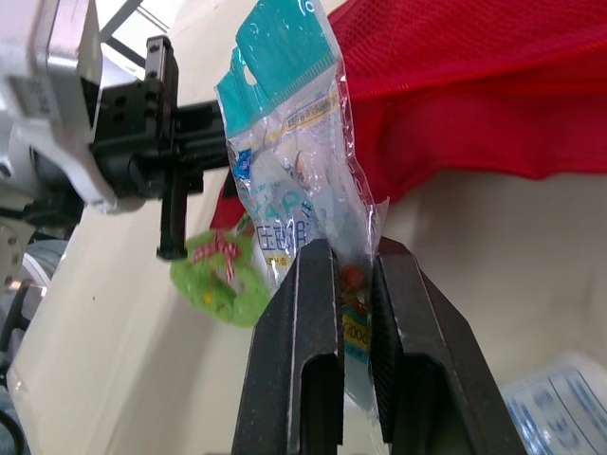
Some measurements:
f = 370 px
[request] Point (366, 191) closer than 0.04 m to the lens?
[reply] No
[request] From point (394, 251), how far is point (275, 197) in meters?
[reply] 0.048 m
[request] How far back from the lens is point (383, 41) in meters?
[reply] 0.188 m
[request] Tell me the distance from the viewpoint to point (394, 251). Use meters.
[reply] 0.083 m
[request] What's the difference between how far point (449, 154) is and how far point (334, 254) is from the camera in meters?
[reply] 0.068 m
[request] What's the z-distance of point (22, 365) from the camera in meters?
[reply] 0.502 m
